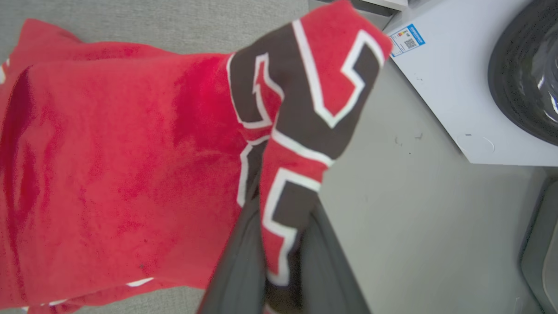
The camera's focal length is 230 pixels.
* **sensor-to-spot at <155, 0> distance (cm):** 15.5
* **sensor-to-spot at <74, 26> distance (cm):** 13.5
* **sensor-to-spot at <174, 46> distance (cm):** 16.0
